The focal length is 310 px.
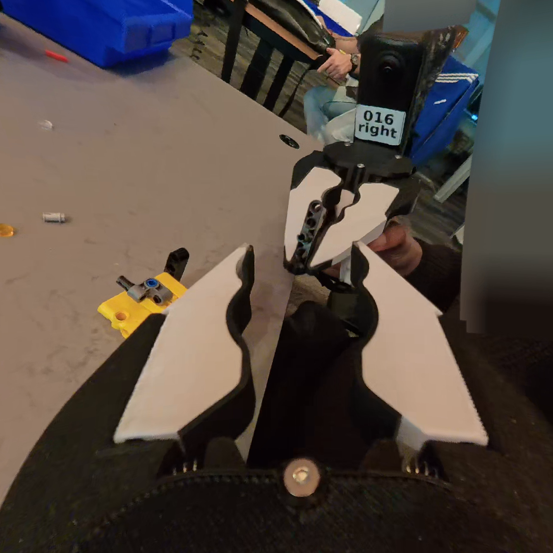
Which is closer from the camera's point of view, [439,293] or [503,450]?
[503,450]

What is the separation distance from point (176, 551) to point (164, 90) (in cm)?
45.0

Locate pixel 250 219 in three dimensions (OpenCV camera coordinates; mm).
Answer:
(-20, -54, 297)

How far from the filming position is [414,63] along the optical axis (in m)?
0.19

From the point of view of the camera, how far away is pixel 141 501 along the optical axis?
5.1cm

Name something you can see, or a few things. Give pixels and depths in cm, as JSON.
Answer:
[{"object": "orange round stud", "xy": [4, 229], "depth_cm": 18.6}, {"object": "black beam", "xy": [308, 229], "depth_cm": 16.6}, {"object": "grey pin", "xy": [54, 218], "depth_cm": 20.2}]

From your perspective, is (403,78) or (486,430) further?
(403,78)

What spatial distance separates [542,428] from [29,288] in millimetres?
212

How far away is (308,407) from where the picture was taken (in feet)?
0.66

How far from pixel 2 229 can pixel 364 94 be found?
0.798ft

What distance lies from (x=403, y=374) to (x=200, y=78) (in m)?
0.53

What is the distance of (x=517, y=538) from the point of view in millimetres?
42

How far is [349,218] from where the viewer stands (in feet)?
0.59

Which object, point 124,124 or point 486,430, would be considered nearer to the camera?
point 486,430

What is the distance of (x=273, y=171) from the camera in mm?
386

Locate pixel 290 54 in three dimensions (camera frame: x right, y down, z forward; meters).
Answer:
(0.080, -0.986, 1.386)

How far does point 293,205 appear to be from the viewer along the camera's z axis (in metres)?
0.19

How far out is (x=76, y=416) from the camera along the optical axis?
7.0 centimetres
